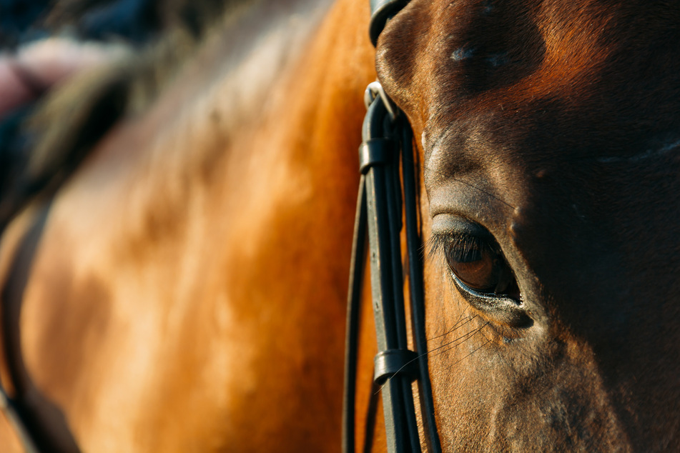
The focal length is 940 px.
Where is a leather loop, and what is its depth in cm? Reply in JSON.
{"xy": [395, 364], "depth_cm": 45.9}
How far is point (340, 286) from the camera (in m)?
0.55
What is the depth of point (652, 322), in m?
0.36
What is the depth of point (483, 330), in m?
0.41
